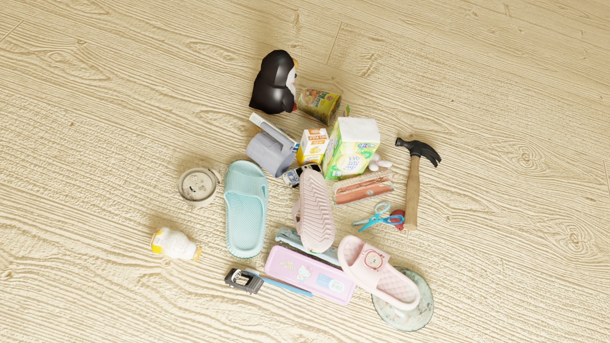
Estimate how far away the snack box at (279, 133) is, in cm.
120.0
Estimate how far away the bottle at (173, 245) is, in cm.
97.2
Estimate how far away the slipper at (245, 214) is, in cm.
106.4
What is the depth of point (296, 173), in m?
1.139
